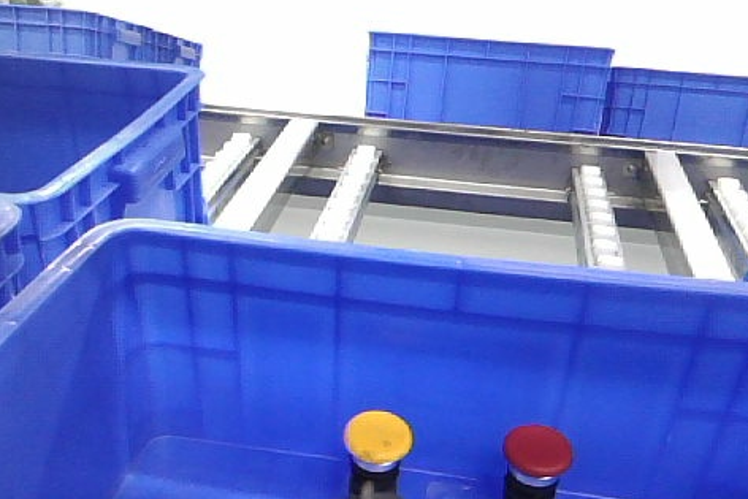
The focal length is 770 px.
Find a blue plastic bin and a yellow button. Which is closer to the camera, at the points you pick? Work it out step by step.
Blue plastic bin: at (541, 86), depth: about 120.5 cm
Yellow button: at (379, 438), depth: about 42.3 cm
Compare the depths: 42.3 < 120.5
Answer: yellow button
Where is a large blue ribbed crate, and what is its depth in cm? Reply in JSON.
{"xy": [728, 110], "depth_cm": 137.5}
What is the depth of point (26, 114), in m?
0.761
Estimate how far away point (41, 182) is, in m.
0.800
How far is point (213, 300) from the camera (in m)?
0.459
